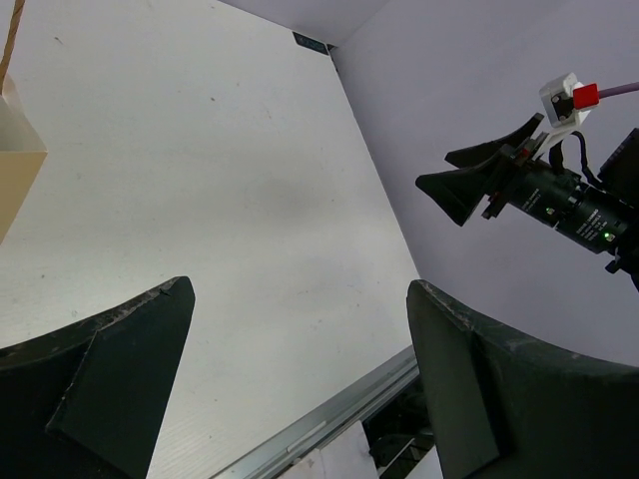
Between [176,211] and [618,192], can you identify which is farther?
[176,211]

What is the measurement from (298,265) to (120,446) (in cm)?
50.9

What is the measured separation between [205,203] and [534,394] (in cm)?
50.1

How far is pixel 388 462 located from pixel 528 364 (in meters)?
0.606

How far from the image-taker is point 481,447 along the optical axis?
0.084 metres

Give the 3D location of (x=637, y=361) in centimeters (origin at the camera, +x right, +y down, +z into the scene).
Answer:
(55.4, 20.1, 65.9)

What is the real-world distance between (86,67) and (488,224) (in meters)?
0.727

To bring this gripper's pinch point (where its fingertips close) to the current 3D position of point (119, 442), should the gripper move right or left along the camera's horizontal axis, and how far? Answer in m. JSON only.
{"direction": "left", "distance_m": 0.042}

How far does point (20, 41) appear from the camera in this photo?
0.429 metres

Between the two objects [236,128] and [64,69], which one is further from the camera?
[236,128]

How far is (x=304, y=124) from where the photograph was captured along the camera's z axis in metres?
0.743

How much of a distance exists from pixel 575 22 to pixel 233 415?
80.6cm

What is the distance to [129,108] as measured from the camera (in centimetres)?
49.5

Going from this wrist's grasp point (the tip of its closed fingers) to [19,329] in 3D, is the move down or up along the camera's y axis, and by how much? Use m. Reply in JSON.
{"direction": "down", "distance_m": 0.059}

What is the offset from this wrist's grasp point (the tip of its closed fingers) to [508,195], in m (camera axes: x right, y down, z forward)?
(0.217, -0.069, 0.269)

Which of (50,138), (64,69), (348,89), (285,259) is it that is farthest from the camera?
(348,89)

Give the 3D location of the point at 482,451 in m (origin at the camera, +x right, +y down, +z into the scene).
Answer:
(0.037, 0.045, 0.083)

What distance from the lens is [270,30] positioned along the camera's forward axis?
775 mm

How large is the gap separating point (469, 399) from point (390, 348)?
625 millimetres

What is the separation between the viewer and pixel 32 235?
0.374 metres

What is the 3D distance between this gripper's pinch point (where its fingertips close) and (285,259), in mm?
442

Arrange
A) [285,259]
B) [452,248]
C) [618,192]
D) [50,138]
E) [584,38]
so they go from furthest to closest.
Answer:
[452,248] > [584,38] > [285,259] > [50,138] > [618,192]

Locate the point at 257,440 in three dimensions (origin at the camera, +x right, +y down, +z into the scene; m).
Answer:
(-0.064, 0.232, 0.458)

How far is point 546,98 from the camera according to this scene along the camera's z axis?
1.220ft

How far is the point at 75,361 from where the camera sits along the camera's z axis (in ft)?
0.254

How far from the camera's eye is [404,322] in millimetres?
742

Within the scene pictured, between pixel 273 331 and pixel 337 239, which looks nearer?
pixel 273 331
